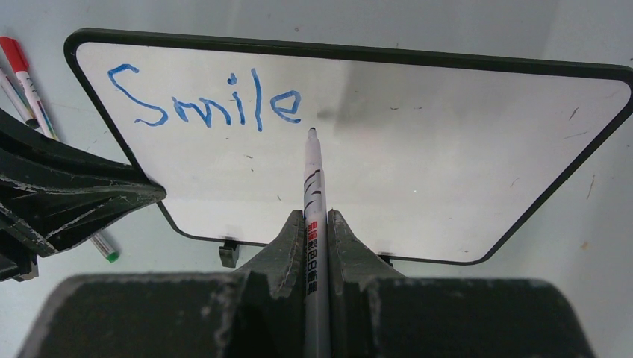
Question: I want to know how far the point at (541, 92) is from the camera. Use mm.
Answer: That's 164 millimeters.

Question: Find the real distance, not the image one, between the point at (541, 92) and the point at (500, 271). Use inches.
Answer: Around 8.8 inches.

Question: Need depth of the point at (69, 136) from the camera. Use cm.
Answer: Close to 35.0 centimeters.

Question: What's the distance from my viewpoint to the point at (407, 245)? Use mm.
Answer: Its depth is about 292 millimeters.

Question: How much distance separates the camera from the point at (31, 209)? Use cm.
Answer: Somewhere near 20.0 centimeters.

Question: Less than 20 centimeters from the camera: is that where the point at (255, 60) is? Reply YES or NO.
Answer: YES

